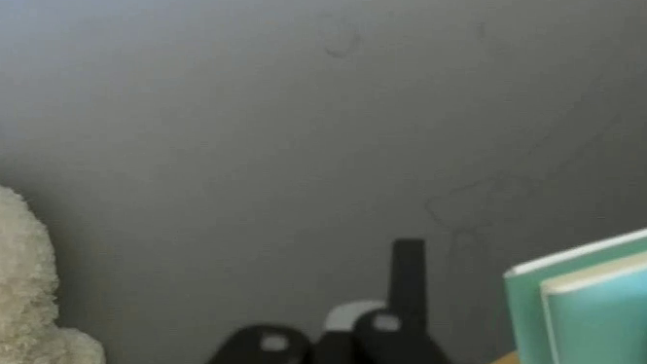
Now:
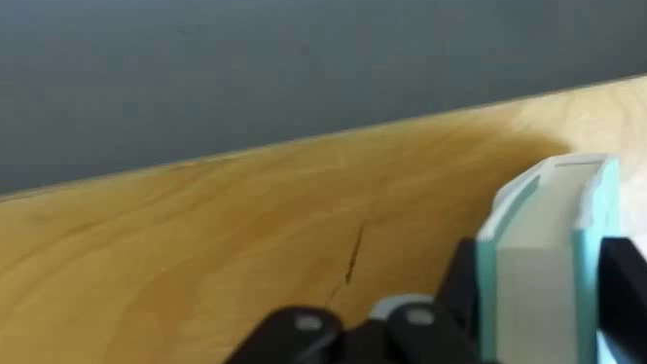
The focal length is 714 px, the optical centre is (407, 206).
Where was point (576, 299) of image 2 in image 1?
moved
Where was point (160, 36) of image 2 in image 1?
[314, 69]
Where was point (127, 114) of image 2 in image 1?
[302, 171]
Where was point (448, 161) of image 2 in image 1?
out of view
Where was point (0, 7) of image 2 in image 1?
[133, 91]
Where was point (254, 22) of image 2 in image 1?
[417, 18]
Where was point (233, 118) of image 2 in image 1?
[418, 140]
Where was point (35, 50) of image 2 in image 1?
[184, 129]
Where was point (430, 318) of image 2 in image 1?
on the gripper
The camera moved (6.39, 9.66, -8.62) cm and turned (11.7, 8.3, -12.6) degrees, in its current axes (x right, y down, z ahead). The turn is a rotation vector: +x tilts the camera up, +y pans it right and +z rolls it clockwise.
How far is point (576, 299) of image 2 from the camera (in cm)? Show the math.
Same point in image 1: it moved, so can't triangulate
Depth ≈ 15.4 cm
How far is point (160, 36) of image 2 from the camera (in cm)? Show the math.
Same point in image 1: (314, 69)
Lens distortion: small
Corrected for the turn = (314, 69) rotated by (-11.7, -8.3, 12.6) degrees = (226, 185)
Disparity in y = 185 − 36 = 149 px
Pixels from centre = 185 − 206 = -21 px
Depth = (focal length × move down − pixels from centre × move ahead) ÷ disparity = (714 × 9.66 − (-21) × (-8.62)) ÷ 149 = (6897.24 − 181.02) ÷ 149 = 6716.22 ÷ 149 = 45.1 cm
